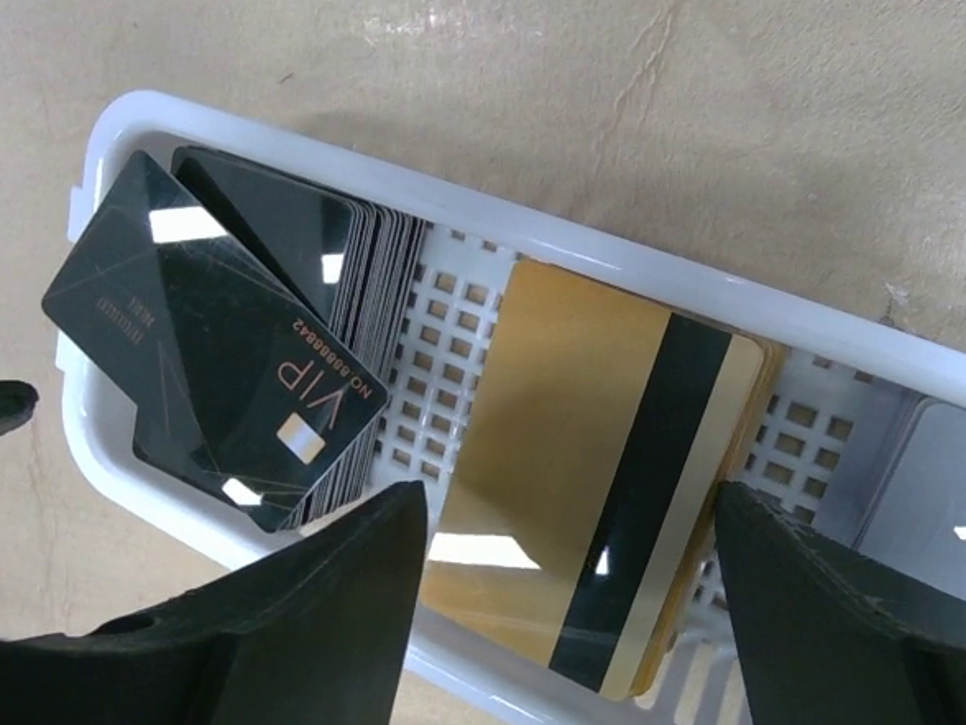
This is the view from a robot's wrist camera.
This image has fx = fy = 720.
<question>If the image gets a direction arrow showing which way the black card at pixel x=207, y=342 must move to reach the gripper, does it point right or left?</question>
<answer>Right</answer>
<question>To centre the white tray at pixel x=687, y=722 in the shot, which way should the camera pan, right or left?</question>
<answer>Right</answer>
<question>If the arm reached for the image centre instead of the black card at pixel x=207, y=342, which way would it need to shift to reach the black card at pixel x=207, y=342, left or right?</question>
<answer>Left</answer>
